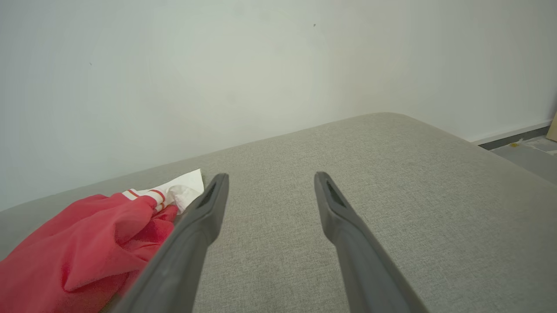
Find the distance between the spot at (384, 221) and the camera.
21.5cm
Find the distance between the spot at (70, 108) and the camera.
56.0cm
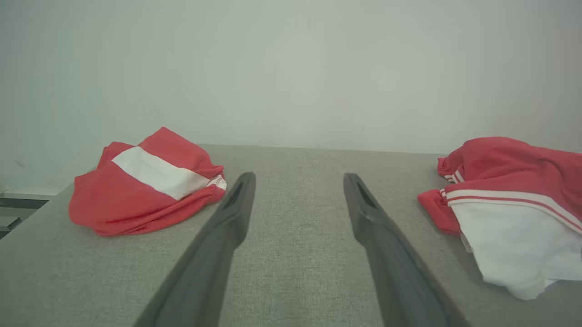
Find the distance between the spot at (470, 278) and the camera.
22.3cm
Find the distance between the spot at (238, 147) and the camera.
46.5cm
